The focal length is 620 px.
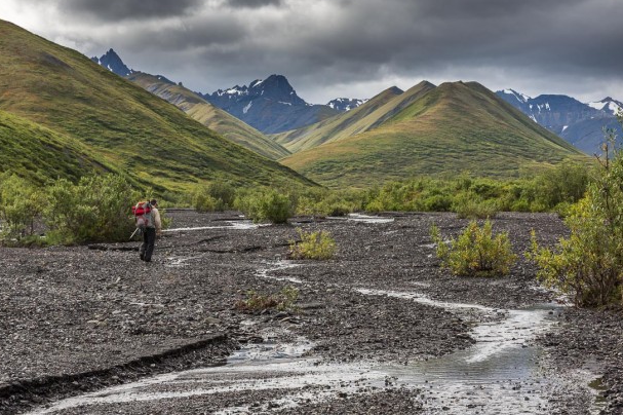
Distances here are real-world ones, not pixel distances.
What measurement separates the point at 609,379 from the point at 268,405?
7340 millimetres

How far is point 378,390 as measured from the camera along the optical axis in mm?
12859

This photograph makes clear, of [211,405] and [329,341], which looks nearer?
[211,405]

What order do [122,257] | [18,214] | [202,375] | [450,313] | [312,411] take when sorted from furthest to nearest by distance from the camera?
[18,214] → [122,257] → [450,313] → [202,375] → [312,411]

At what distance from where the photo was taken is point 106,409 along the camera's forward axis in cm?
1147

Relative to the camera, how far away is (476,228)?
1194 inches

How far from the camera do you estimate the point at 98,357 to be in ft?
47.7

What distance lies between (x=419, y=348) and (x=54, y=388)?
8.99m

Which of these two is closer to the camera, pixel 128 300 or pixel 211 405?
pixel 211 405

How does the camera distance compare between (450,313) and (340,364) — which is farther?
(450,313)

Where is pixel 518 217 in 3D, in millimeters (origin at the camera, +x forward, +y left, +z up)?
(68365, -22945, -1083)

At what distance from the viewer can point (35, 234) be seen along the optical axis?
153ft

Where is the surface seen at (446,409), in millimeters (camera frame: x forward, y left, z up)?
(11647, -2543, -3785)

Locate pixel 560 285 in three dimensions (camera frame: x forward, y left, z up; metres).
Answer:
(22.53, -9.10, -2.83)

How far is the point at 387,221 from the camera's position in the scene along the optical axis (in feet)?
228

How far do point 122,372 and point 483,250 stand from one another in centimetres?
2060

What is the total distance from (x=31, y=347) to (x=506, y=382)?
36.5 feet

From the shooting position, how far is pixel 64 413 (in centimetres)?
1126

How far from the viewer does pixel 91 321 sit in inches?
725

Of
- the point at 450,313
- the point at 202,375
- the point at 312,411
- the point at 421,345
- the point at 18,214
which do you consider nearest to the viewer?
the point at 312,411

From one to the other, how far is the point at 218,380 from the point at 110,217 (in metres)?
35.6

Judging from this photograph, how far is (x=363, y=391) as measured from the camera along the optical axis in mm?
12786

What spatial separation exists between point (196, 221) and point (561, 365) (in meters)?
63.0
